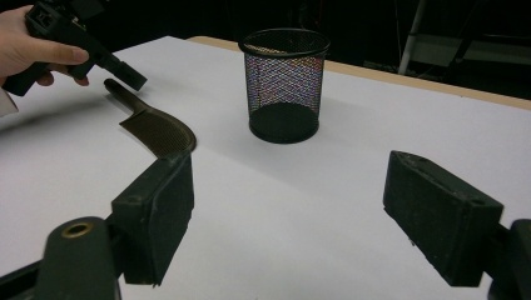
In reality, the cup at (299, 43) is 75 mm wide.
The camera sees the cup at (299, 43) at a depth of 295 mm.
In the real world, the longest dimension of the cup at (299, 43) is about 126 mm.
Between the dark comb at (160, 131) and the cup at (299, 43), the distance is 184 mm.
